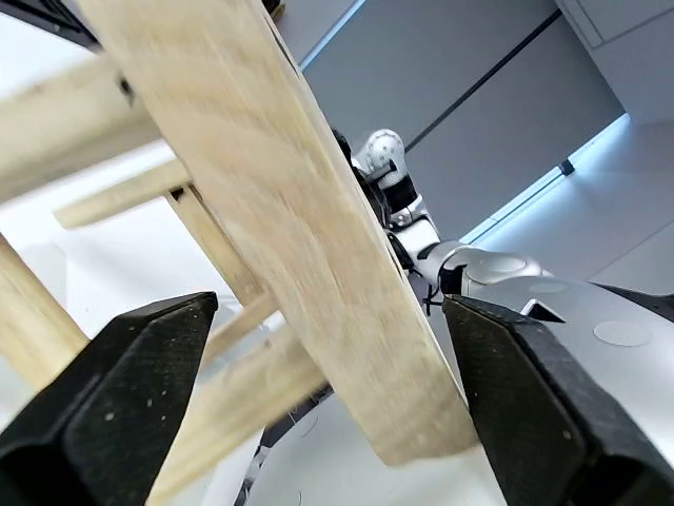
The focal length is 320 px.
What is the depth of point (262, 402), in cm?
11.9
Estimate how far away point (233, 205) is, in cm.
7.6
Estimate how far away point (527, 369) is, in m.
0.060
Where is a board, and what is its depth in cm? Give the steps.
Position in the image: (283, 232)
Endpoints: (238, 249), (352, 174)
Apparent size = √((352 - 238)² + (249 - 174)²) = 136 px
True size ≈ 3.4 cm
Depth = focal length · true size / apparent size = 320 · 3.4 / 136 = 8.0 cm
